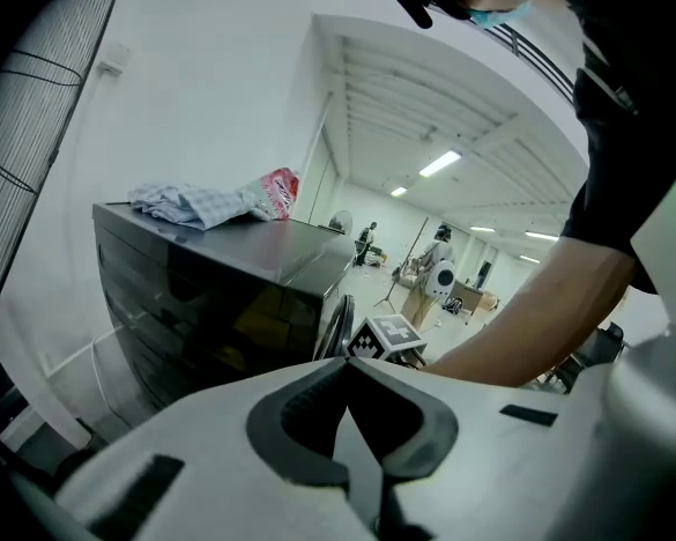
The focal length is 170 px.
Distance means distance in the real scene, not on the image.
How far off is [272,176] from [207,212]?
395 millimetres

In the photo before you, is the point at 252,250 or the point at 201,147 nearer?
the point at 252,250

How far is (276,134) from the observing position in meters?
1.108

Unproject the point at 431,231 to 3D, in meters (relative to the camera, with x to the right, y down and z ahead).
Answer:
(2.889, -1.210, 4.912)

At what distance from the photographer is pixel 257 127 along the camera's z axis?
2.843 feet

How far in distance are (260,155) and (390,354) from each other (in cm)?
139.5

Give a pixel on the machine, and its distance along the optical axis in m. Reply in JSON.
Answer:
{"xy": [217, 301], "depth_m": 0.146}

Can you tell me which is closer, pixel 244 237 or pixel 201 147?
pixel 244 237

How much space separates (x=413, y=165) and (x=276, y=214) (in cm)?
398.4

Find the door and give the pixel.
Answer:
(335, 326)

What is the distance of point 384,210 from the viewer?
5.058 m

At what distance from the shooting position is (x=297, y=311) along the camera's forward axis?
13.5 centimetres

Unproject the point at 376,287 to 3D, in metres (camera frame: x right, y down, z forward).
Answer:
(0.869, 0.383, 3.888)

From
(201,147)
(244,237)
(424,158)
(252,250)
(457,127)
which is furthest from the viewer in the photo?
(424,158)

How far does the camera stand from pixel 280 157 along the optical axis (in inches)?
52.44

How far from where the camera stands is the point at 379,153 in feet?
10.980

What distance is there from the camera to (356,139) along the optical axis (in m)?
3.057

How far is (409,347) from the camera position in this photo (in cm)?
19.2

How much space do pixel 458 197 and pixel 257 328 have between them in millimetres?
5203
